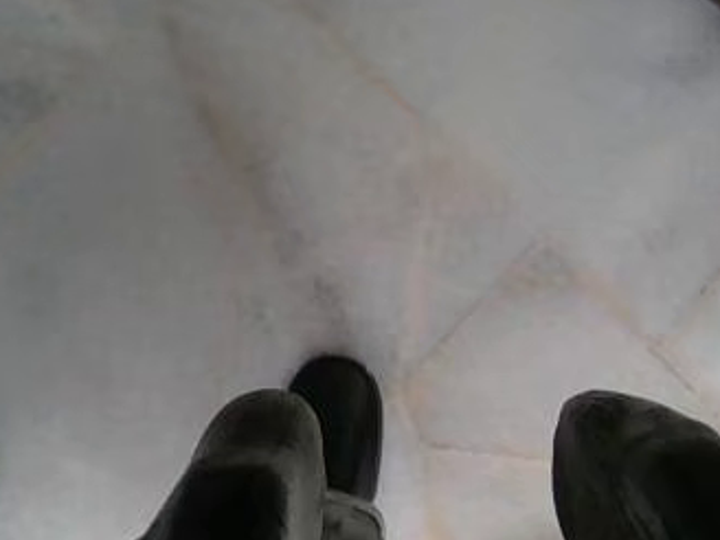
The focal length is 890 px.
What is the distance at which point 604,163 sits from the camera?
0.62 metres

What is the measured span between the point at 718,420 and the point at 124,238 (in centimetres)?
43.6

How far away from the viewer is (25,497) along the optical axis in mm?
620

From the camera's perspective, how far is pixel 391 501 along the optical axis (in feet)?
2.02

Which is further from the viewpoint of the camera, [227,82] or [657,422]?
[227,82]

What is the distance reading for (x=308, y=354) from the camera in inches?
24.42

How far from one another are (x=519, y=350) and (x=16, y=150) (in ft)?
1.23

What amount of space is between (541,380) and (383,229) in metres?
0.15

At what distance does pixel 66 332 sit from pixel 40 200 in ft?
0.31

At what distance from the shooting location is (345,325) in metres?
0.62

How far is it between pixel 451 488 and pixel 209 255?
0.772ft

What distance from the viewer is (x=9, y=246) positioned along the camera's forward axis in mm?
622

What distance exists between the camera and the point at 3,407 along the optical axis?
0.62 metres

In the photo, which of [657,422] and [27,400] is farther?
[27,400]

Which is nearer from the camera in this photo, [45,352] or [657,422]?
[657,422]

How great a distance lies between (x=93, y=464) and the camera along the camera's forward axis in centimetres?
62.0

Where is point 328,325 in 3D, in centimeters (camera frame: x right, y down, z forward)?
(-2.2, 4.0, 62.1)

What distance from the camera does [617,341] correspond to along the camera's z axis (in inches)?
24.44

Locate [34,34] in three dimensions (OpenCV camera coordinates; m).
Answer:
(-0.224, -0.161, 0.626)

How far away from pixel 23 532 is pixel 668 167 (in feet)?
1.72

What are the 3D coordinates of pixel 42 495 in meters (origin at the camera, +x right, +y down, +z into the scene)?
(-0.227, 0.161, 0.620)
